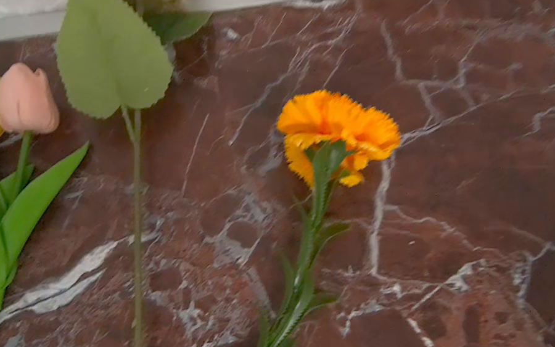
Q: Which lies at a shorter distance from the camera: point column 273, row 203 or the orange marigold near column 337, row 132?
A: the orange marigold near column 337, row 132
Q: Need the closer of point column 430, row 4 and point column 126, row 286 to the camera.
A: point column 126, row 286
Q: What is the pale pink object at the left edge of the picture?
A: It is a pink tulip, probably an artificial one.
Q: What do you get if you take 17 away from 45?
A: Taking 17 away from 45 leaves 28.
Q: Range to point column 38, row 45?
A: approximately 0.321 metres
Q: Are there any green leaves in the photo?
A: Yes, there are.
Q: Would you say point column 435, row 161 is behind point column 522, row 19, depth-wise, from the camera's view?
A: no
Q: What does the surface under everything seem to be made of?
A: It looks like reddish-brown marble with pale veins.
